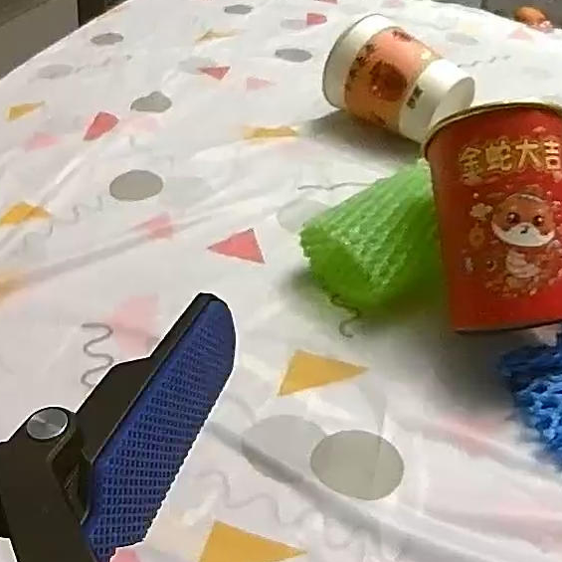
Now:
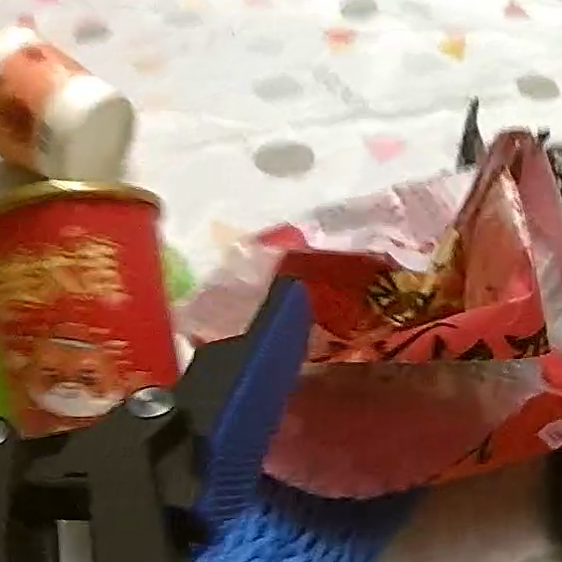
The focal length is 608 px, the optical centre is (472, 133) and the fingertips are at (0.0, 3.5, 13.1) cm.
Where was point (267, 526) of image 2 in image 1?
out of view
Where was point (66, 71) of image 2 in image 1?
[431, 54]
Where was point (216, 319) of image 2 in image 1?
out of view
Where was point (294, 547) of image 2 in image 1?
out of view
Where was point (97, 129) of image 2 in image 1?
[454, 100]
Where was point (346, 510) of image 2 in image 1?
out of view
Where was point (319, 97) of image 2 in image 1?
out of view
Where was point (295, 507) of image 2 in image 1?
out of view
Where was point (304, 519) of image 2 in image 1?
out of view
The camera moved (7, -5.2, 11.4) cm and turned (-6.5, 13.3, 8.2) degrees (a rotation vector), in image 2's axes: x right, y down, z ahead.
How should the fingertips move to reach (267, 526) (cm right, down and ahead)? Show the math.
Match in image 1: out of view, so can't triangulate
Depth by eye ≈ 14.0 cm
Right of the camera ≈ -5.9 cm
Down from the camera ≈ 11.3 cm
Offset = (right, down, depth) − fingertips = (-5.9, 11.3, 14.0) − (0.0, 3.5, 13.1) = (-5.9, 7.8, 0.9) cm
Between the fingers? no
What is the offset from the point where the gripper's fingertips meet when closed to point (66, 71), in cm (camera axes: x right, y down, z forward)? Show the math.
Match in image 1: (431, 54)
Lens distortion: too large to triangulate
Depth by eye ≈ 23.8 cm
Right of the camera ≈ -19.1 cm
Down from the camera ≈ -2.9 cm
Offset = (right, down, depth) − fingertips = (-19.1, -2.9, 23.8) − (0.0, 3.5, 13.1) = (-19.1, -6.4, 10.7) cm
Between the fingers? no
